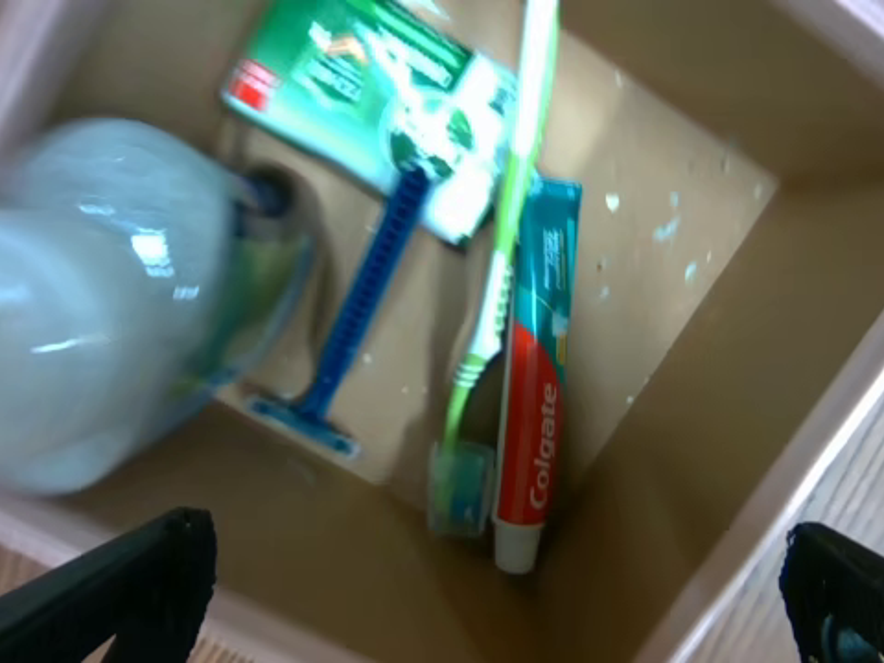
(1) narrower than 0.4 in, the red toothpaste tube?
Solution: nope
(2) How long is the red toothpaste tube in actual size in inches?
Solution: 5.7
(3) Report the depth value at the red toothpaste tube. Report lengths in inches.
Solution: 8.1
